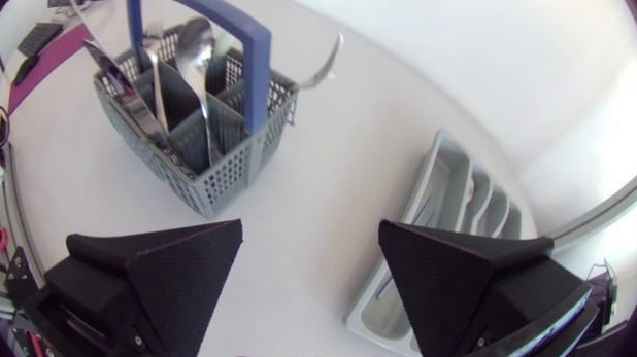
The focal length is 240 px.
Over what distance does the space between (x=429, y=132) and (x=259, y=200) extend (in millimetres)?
377

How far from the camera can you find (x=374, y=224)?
31.8 cm

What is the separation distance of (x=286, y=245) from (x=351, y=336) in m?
0.144

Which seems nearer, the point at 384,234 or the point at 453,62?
the point at 384,234

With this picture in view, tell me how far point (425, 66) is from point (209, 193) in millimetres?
640

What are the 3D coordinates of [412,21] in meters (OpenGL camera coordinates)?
(0.257, 0.417, -0.486)

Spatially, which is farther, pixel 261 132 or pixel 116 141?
pixel 116 141

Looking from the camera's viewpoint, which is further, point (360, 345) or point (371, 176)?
point (371, 176)

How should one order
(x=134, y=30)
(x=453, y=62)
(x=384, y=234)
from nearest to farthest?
(x=384, y=234) < (x=134, y=30) < (x=453, y=62)

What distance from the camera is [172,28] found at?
0.229 meters

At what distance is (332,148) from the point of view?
1.172ft

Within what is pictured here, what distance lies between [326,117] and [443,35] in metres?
0.427

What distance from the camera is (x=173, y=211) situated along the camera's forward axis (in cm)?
24.4

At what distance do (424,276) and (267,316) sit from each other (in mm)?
220

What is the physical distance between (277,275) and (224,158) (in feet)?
0.502

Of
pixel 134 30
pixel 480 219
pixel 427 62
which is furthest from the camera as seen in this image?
pixel 427 62

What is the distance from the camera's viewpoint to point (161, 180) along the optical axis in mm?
254

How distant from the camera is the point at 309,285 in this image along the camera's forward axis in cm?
25.6

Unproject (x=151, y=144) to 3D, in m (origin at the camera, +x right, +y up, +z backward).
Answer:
(-0.139, 0.026, -0.157)

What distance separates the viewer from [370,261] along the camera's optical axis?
291 mm

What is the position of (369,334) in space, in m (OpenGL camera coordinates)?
(0.057, -0.176, -0.216)

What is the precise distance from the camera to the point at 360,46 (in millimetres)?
548

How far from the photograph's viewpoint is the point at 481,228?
0.373 metres
